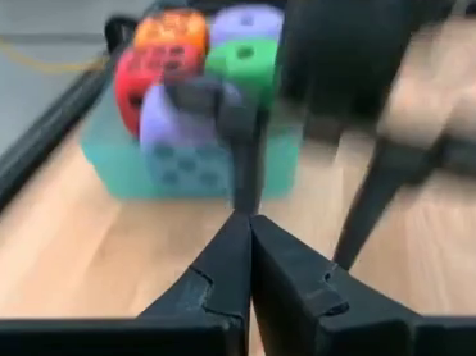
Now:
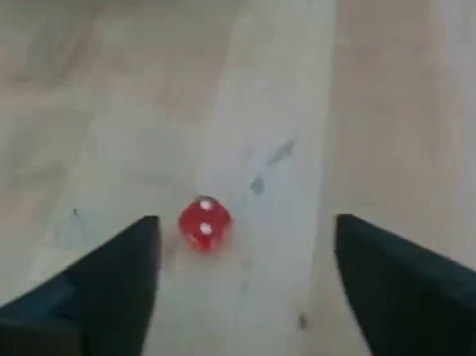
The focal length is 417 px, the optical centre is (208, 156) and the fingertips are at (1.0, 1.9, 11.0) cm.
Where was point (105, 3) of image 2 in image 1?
[204, 208]
